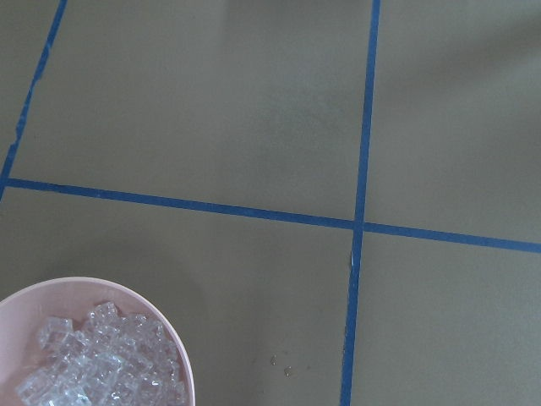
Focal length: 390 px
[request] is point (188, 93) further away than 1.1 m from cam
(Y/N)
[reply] N
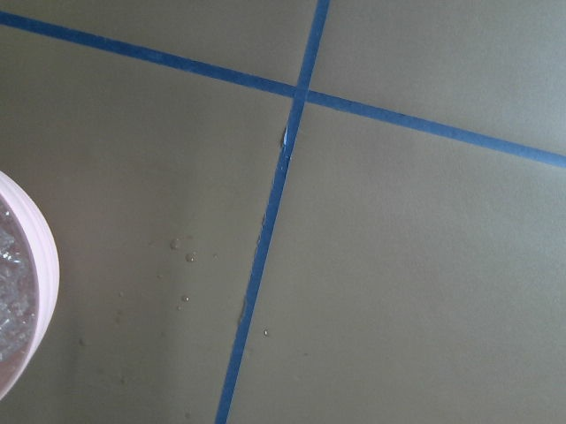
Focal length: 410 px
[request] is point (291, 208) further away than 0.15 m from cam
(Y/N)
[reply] Y
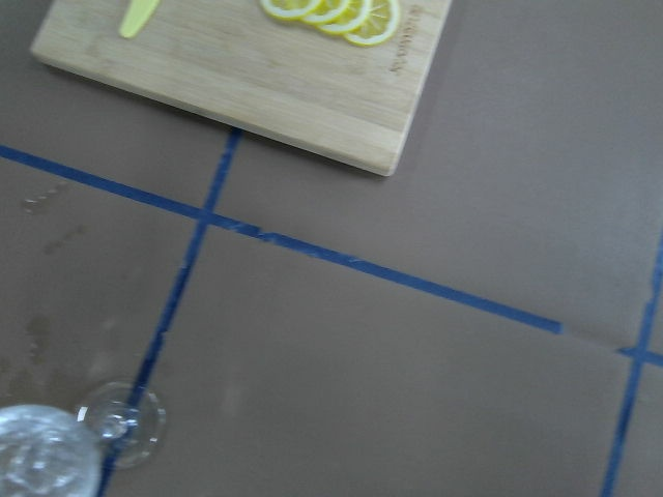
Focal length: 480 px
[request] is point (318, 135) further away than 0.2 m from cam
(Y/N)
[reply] Y
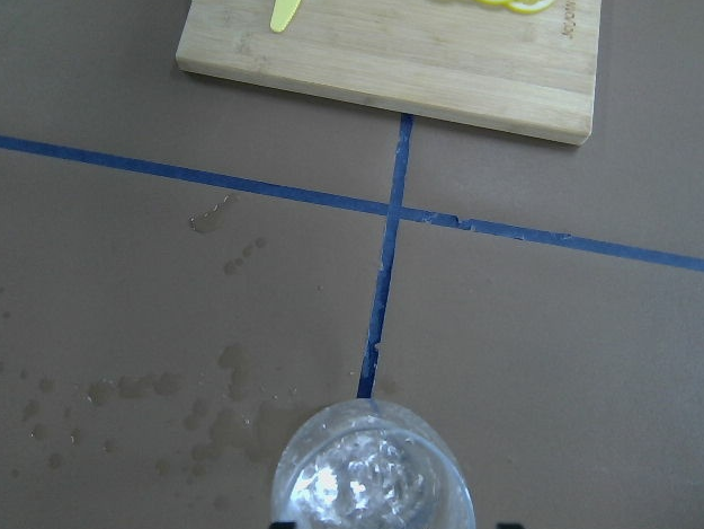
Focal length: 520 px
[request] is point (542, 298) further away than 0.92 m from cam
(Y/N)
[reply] N
